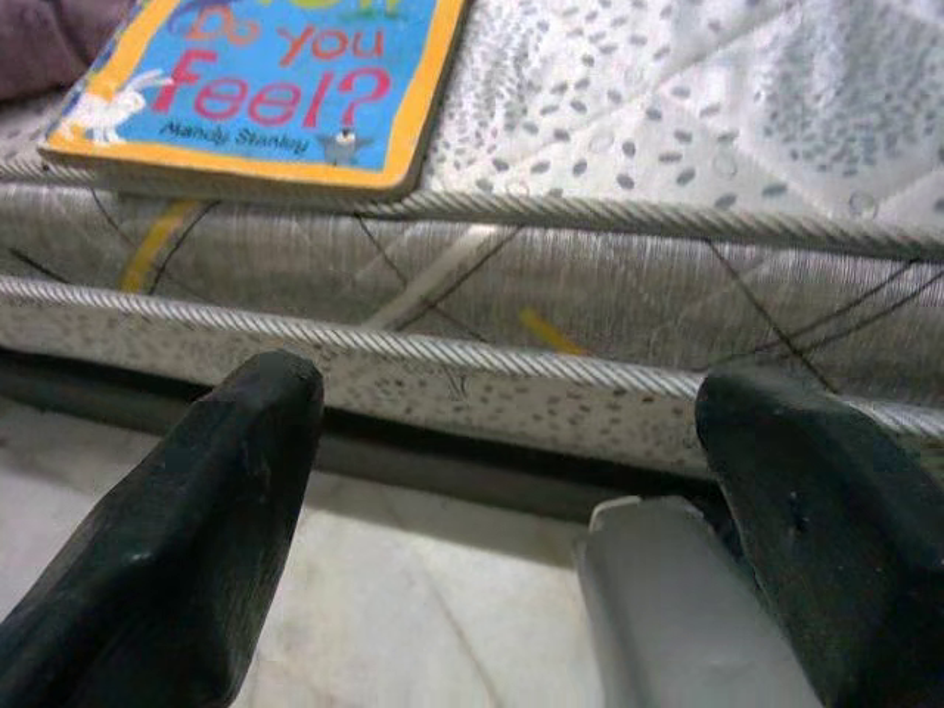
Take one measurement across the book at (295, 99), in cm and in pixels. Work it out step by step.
Actual span ~ 17.2 cm
Edge pixels: (70, 99), (437, 99)
Span in pixels = 437 - 70 = 367 px
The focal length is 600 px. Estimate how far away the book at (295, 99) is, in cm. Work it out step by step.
Distance from the camera = focal length * actual span / span in pixels = 600 * 17.2 / 367 = 28.1 cm
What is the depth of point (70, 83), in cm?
32.3
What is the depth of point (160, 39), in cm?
29.2
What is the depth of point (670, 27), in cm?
25.7
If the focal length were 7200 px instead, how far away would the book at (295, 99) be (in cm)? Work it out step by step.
Distance from the camera = focal length * actual span / span in pixels = 7200 * 17.2 / 367 = 337.4 cm
